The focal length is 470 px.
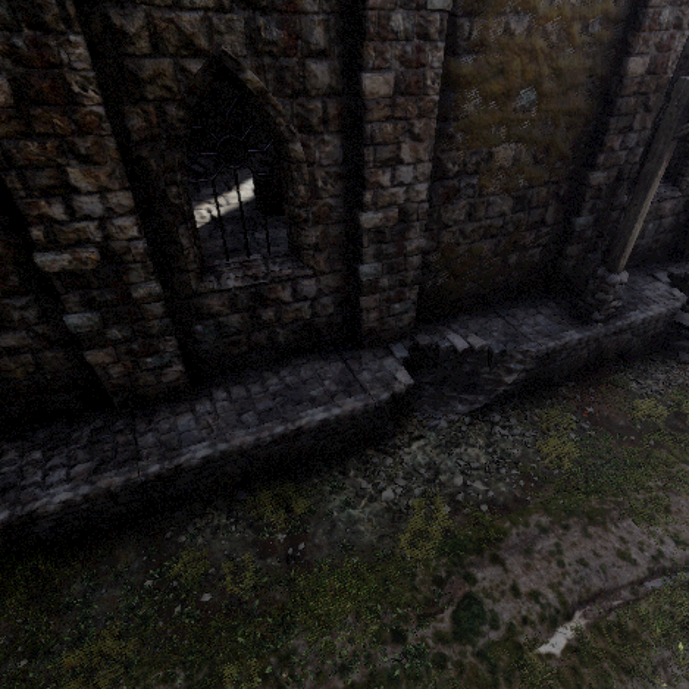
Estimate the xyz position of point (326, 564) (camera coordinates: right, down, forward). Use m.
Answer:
(-0.24, 3.33, 6.88)

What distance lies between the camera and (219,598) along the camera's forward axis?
6749 millimetres

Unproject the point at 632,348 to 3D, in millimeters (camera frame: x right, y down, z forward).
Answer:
(7143, 136, 11181)

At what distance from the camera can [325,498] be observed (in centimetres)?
815

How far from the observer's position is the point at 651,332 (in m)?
11.1

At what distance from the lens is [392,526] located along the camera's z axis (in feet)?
25.3

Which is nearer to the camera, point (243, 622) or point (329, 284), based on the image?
point (243, 622)

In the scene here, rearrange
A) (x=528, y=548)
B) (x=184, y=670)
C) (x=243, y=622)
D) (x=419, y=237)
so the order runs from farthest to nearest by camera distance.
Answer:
(x=419, y=237) → (x=528, y=548) → (x=243, y=622) → (x=184, y=670)

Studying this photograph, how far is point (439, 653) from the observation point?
6112mm

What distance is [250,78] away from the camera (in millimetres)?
6632

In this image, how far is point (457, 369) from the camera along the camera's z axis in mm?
10216

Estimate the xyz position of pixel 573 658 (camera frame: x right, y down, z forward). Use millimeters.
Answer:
(3206, 4386, 6048)

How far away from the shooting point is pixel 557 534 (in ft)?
24.8

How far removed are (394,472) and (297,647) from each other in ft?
10.9

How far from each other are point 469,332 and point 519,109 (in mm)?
4342

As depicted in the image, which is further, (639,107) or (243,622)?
(639,107)

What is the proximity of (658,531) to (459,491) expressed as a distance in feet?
11.4

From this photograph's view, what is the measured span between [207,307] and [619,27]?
343 inches

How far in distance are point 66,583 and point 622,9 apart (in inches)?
508

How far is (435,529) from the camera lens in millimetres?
7483

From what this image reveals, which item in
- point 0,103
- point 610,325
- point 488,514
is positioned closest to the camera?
point 0,103

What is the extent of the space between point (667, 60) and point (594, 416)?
700cm

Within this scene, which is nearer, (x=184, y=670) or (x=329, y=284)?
(x=184, y=670)
